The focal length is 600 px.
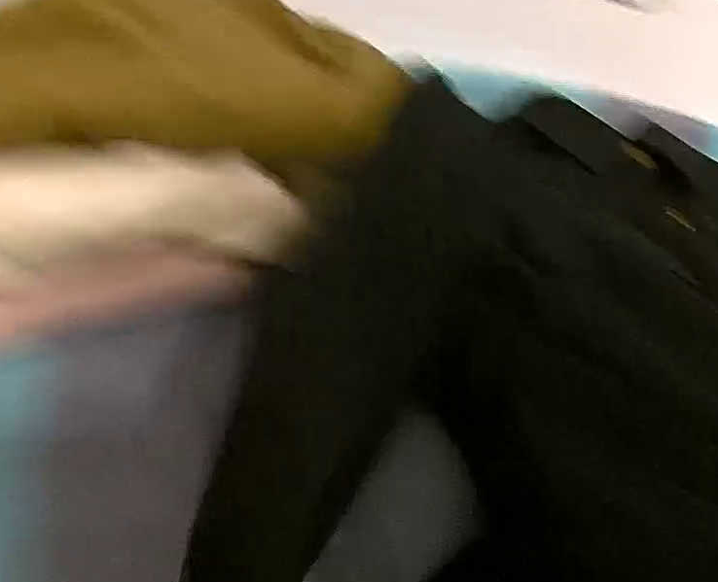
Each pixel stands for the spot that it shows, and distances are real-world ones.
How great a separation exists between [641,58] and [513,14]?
0.136m

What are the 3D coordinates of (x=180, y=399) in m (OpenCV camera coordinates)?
(-0.057, 0.035, 0.182)

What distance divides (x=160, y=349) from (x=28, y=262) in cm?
5.5

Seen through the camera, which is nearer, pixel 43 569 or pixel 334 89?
pixel 43 569

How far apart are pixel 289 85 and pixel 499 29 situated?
0.306m

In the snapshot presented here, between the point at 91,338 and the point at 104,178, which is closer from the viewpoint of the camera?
the point at 104,178

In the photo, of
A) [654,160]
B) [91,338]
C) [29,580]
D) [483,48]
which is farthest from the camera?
[483,48]

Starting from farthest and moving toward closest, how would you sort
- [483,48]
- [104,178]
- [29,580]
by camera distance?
[483,48], [104,178], [29,580]

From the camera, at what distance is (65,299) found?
0.190 metres

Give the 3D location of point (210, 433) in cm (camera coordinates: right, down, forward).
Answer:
(-4.5, 4.4, 17.4)

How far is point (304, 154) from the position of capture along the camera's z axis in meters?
0.204

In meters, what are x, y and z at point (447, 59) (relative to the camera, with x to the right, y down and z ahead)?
(0.073, -0.179, 0.433)

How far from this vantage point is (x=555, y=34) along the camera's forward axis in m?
0.439

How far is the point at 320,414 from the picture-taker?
0.126 m

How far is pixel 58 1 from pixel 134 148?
7.2cm

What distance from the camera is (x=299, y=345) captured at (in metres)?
0.135

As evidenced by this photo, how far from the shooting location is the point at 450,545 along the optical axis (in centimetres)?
15.4

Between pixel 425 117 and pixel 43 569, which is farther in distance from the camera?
pixel 425 117

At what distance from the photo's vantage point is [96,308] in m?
0.198

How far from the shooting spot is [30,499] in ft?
0.470

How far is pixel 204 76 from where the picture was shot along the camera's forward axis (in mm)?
181

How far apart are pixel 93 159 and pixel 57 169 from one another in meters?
0.012

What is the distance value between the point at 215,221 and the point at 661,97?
1.547 feet
